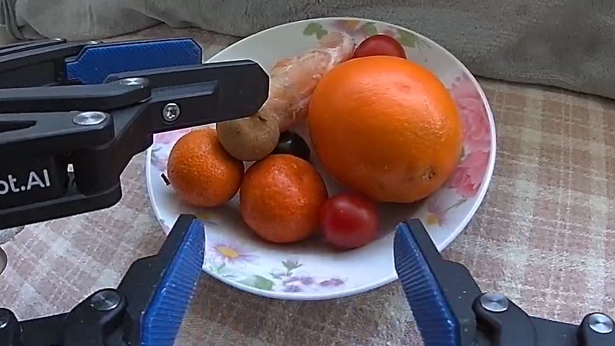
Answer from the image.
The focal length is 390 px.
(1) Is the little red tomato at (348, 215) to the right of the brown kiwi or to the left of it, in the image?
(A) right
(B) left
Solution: A
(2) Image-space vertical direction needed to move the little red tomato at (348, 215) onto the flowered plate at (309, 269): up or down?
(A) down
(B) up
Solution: A
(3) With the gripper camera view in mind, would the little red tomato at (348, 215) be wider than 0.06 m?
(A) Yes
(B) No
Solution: B
